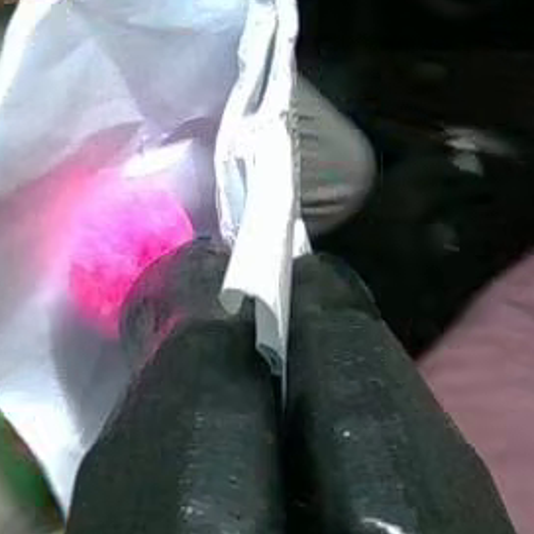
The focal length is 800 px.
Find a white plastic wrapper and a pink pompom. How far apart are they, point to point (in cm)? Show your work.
White plastic wrapper: at (146, 77), depth: about 12.2 cm
Pink pompom: at (128, 224), depth: about 12.1 cm
Difference across the image: about 2.3 cm
Depth difference = 12.2 - 12.1 = 0.1 cm
Straight-line distance = sqrt(difference across the image^2 + depth difference^2) = sqrt(2.3^2 + 0.1^2) = 2.3 cm
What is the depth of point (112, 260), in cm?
11.8
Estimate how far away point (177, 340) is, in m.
0.070
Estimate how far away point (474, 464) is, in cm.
6.3
